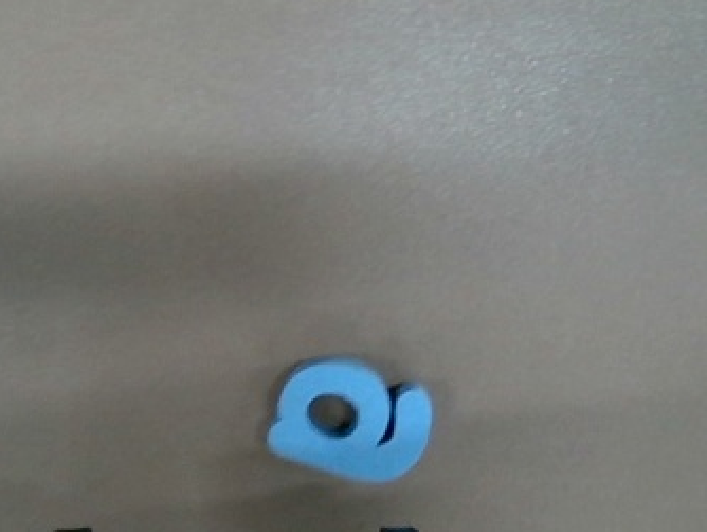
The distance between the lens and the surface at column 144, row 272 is 17.6 centimeters.
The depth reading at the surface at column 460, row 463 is 18.6 centimeters.
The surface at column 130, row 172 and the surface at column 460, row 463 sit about 9.7 centimeters from each other.
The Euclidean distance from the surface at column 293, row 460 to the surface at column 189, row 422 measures 2.5 centimeters.
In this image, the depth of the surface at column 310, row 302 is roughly 17.9 centimeters.
